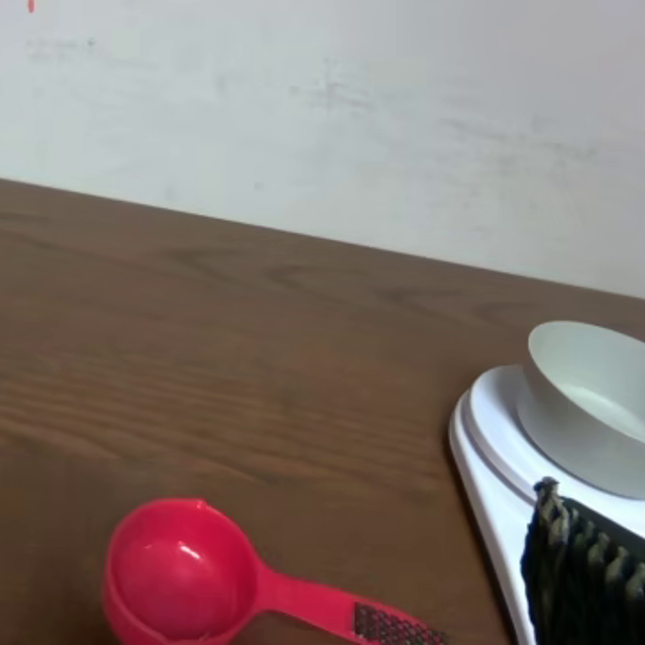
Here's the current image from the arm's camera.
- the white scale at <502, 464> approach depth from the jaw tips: 18.2 cm
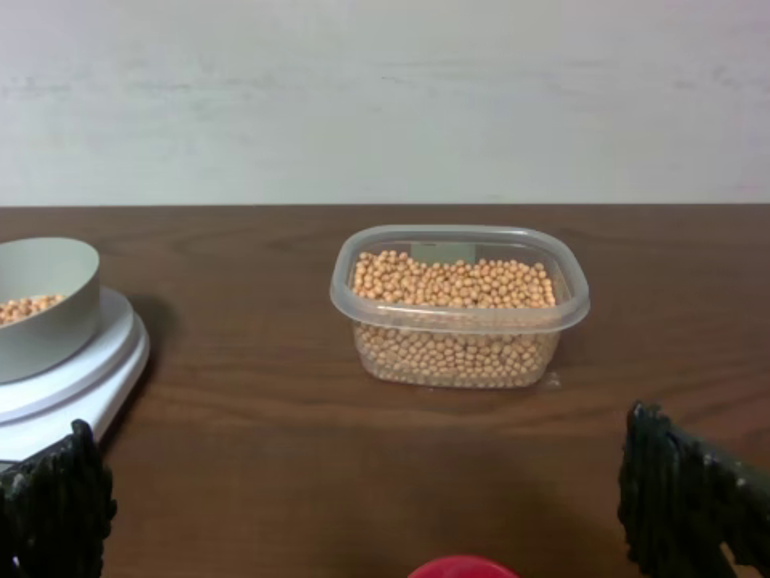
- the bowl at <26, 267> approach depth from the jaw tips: 27.1 cm
